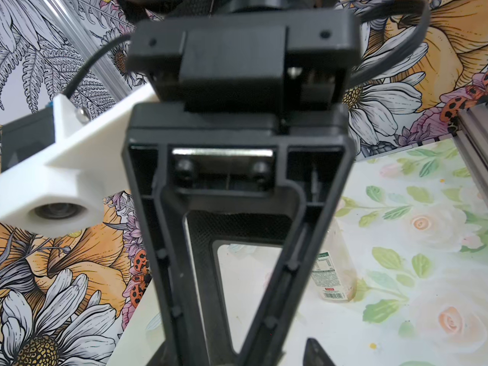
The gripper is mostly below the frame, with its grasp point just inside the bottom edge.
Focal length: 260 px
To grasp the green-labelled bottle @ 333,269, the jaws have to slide right.
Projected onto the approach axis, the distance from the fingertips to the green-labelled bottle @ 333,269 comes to 210 mm.
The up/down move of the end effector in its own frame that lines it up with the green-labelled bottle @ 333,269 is 134 mm down.
